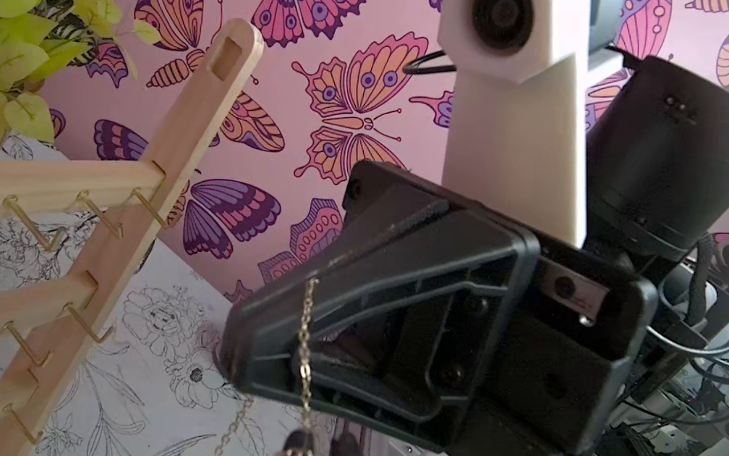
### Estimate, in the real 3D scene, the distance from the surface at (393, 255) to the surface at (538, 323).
Roughly 4.9 cm.

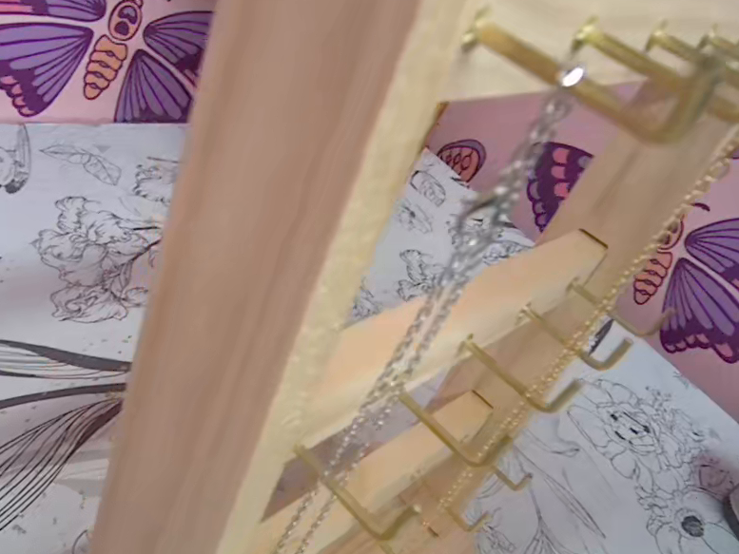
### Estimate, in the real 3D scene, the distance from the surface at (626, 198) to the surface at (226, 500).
Roughly 21.9 cm.

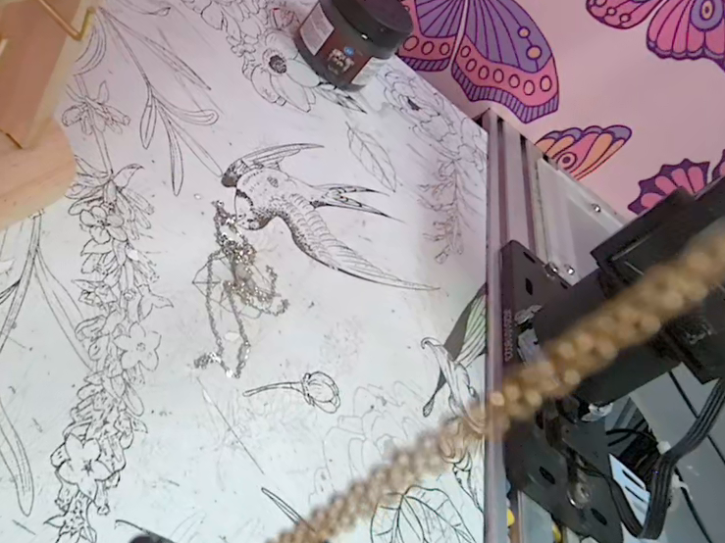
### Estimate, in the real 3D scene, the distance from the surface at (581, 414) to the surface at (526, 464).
Roughly 7.3 cm.

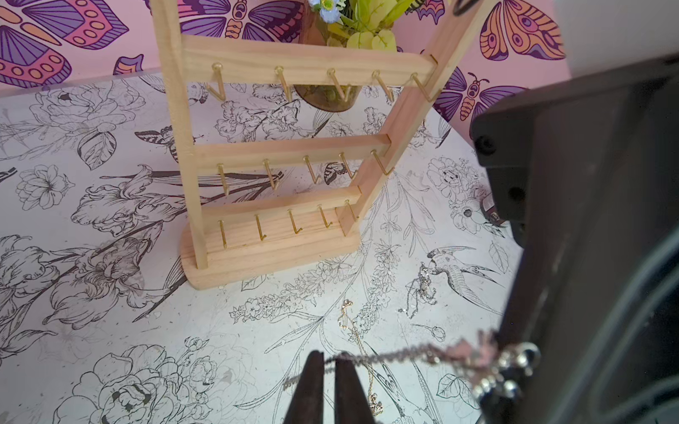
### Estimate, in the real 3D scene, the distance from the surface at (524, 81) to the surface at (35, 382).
Roughly 85.6 cm.

